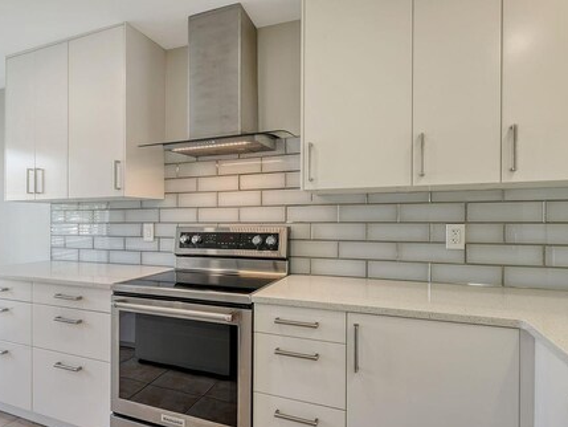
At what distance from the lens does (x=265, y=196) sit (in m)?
2.16

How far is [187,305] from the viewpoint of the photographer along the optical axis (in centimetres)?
158

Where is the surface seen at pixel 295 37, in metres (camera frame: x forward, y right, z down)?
(2.10, 0.05, -1.02)

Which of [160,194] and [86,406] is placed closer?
[86,406]

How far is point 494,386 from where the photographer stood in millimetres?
1286

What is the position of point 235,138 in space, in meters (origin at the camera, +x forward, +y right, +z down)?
(1.87, -0.27, -0.40)

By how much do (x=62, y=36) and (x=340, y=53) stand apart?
1.78 m

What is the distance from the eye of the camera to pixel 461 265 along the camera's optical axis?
6.18 ft

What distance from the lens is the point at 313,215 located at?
2.08 m

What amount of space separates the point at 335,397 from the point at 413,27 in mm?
1562

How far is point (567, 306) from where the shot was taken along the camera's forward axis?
4.81 ft

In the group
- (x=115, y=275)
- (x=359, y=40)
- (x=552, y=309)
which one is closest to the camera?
(x=552, y=309)

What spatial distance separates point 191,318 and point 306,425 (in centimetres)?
64

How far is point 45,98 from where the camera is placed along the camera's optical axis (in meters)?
2.20

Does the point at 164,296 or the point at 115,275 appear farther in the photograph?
the point at 115,275

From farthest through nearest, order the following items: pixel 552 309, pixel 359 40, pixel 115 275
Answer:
pixel 115 275
pixel 359 40
pixel 552 309

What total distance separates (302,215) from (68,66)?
179 cm

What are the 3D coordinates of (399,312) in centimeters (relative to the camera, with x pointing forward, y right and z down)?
(137, 41, 36)

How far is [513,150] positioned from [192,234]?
1669 mm

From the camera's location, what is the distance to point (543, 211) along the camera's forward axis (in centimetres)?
179

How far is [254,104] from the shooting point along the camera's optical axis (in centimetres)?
210

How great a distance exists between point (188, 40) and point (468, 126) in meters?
1.55

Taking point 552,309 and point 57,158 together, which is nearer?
point 552,309
